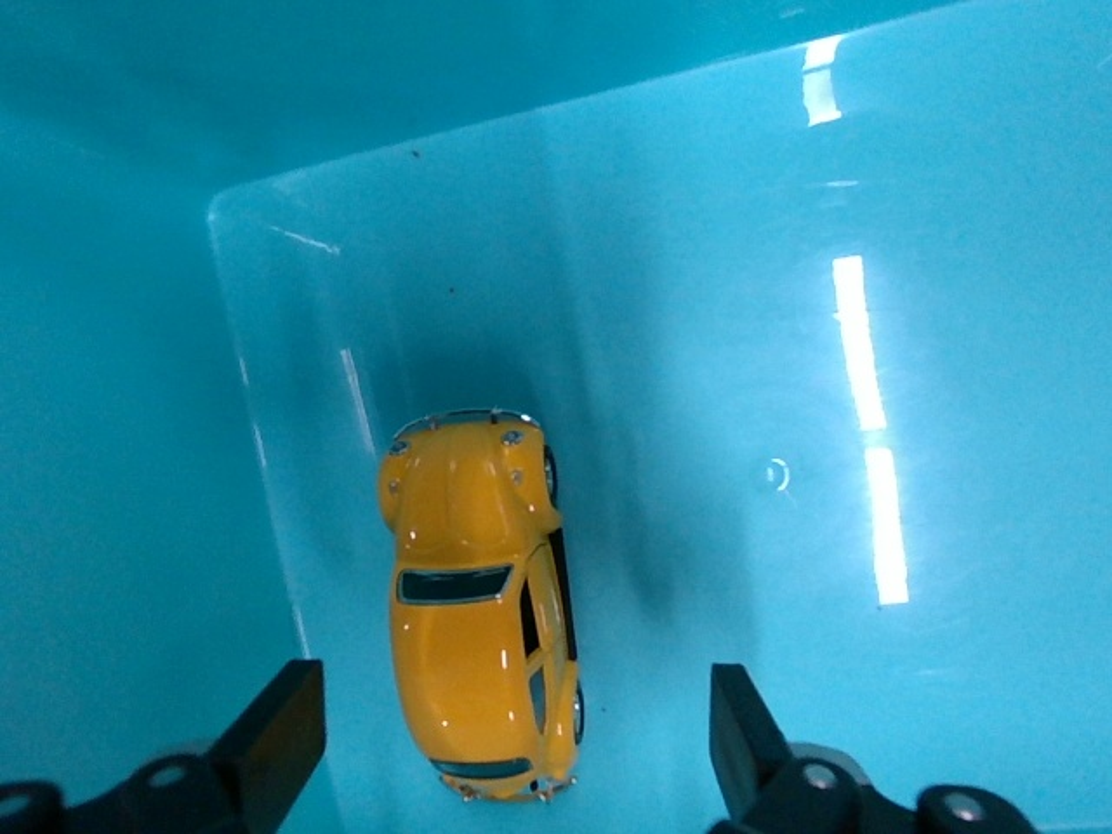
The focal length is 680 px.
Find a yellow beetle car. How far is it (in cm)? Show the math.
Location: (480, 595)
Opposite edges: (456, 411), (501, 798)
Size in the image = √((501 − 456)² + (798 − 411)²) = 390 px
Real size ≈ 9.2 cm
Distance from the camera = focal length × real size ÷ size in the image = 680 × 9.2 ÷ 390 = 16.0 cm
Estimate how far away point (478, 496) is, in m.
0.15
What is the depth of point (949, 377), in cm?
17.0
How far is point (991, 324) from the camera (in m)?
0.17
